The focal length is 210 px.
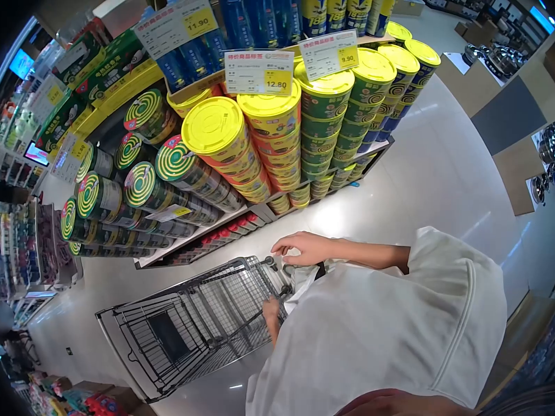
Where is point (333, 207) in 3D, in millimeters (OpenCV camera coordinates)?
(433, -5, 1627)

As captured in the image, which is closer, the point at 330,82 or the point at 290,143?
the point at 330,82

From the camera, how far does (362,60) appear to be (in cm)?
41.8

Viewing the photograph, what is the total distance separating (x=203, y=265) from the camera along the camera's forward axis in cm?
154.0

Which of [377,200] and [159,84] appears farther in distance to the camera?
[377,200]

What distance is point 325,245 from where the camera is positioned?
0.46 m

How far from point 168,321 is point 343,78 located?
1.30m

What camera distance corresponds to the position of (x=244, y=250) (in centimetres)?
150.4

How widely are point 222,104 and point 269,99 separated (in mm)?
102

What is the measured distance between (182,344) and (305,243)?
992 millimetres

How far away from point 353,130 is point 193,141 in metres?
0.51

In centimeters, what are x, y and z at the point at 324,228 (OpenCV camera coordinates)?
(35.4, 15.3, 157.4)

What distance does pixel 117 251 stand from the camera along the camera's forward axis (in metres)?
0.73

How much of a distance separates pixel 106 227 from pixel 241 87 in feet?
1.98

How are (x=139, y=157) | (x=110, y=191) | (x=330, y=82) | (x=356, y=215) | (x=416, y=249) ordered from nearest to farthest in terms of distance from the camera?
1. (x=416, y=249)
2. (x=330, y=82)
3. (x=110, y=191)
4. (x=139, y=157)
5. (x=356, y=215)

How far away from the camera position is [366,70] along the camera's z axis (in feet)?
1.35

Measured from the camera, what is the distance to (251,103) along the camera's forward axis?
414 mm

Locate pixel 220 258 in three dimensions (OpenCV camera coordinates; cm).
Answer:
(-43.2, 37.3, 153.4)

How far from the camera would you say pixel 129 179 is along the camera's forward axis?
0.52 meters

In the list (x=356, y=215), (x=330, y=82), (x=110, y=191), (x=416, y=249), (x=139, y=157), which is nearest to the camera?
(x=416, y=249)

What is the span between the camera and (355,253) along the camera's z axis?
450mm

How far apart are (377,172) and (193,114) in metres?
1.61

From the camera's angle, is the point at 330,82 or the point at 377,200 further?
the point at 377,200
